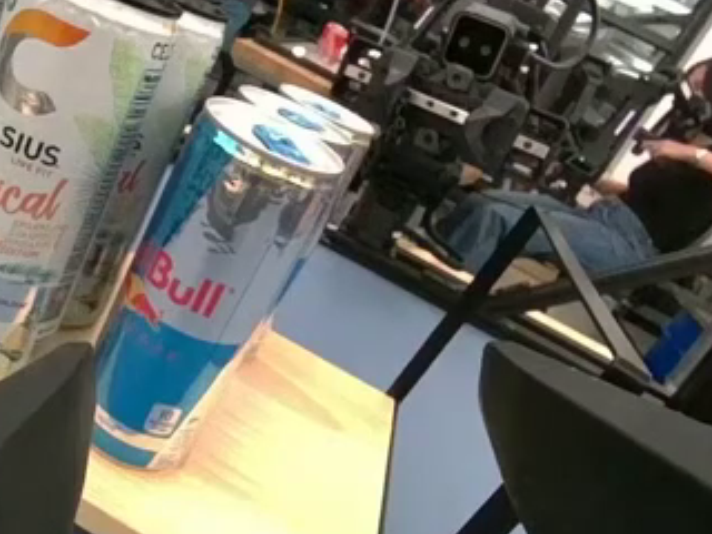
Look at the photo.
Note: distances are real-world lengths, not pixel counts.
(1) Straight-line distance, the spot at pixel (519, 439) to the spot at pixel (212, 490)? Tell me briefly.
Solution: Straight line: 23.3 cm.
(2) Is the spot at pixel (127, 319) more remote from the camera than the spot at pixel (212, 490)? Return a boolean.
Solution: False
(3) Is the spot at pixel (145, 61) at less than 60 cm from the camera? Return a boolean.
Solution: True
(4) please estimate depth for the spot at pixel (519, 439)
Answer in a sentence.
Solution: The camera is 10.1 cm from the spot at pixel (519, 439).
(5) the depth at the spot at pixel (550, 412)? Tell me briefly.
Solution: Looks like 9.3 cm.
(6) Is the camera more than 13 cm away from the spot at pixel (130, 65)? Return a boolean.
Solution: True
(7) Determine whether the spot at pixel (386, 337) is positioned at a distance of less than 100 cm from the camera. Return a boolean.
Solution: True
